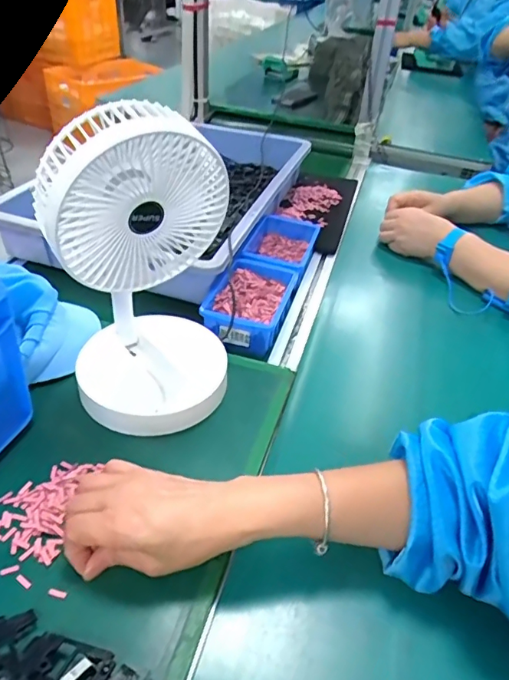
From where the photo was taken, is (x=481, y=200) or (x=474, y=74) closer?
(x=481, y=200)

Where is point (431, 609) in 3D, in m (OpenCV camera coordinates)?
(0.141, 0.214, 0.393)

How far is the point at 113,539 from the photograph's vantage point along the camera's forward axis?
0.347 metres

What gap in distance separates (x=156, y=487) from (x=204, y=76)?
3.626 feet

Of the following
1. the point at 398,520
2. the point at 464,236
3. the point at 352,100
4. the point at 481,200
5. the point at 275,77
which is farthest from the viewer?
the point at 275,77

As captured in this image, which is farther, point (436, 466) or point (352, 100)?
point (352, 100)

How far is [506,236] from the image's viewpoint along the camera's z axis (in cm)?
99.4

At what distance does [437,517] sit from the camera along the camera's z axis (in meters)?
0.372

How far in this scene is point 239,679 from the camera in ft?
1.179

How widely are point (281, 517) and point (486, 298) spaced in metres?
0.552

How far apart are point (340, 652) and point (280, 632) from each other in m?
0.048

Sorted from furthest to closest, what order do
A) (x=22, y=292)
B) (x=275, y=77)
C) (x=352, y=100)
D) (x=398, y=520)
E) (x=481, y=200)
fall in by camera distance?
(x=275, y=77), (x=352, y=100), (x=481, y=200), (x=22, y=292), (x=398, y=520)

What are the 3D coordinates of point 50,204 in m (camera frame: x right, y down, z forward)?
(-0.153, -0.101, 0.370)

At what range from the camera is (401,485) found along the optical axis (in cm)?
38.6

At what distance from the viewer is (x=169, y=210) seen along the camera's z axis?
1.399 feet

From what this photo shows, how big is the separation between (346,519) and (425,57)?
173.4cm

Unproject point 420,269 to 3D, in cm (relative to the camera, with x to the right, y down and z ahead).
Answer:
(28.0, -12.0, 83.3)

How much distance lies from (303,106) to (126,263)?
1136 millimetres

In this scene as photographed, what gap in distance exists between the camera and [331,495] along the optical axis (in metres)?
0.387

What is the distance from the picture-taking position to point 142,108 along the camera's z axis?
370 mm

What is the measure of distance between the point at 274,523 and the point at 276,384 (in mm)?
203

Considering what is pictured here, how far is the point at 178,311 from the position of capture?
698mm

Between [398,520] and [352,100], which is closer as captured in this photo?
[398,520]
